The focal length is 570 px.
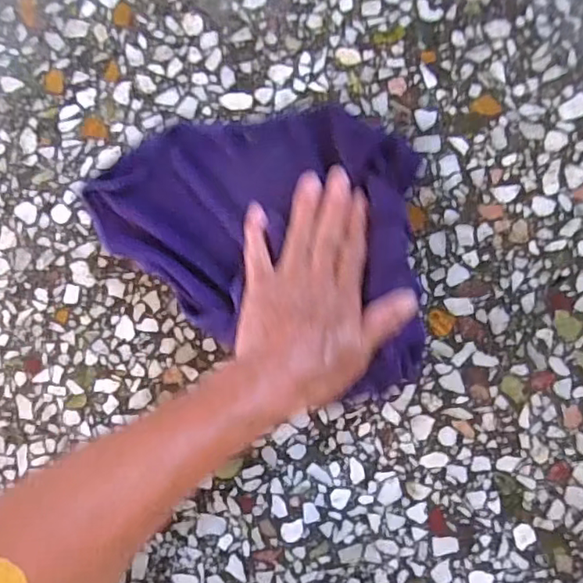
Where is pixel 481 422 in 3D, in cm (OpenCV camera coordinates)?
(13.6, 9.4, 40.8)

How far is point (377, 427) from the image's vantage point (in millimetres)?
414

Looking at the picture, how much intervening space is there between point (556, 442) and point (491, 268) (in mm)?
132

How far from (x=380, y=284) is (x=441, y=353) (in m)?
0.070

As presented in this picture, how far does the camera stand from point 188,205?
0.425 m

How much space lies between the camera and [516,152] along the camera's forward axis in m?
0.413

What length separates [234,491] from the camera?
1.382ft

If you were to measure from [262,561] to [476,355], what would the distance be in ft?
0.713

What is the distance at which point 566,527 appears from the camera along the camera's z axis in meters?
0.402

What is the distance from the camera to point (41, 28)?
44.4cm

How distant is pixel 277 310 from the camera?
37.9cm

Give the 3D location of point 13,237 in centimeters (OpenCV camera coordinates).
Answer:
(-21.6, -4.2, 44.2)

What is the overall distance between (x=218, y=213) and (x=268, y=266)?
5.7 centimetres

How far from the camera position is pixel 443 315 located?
0.413 m

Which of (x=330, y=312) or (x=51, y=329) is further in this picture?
(x=51, y=329)

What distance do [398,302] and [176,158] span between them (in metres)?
0.198

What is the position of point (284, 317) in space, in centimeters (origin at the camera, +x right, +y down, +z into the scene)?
(-0.5, 1.7, 37.5)

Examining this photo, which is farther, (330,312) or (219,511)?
(219,511)

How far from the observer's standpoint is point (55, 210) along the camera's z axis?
439 mm

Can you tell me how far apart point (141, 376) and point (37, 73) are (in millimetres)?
248

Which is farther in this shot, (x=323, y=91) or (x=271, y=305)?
(x=323, y=91)
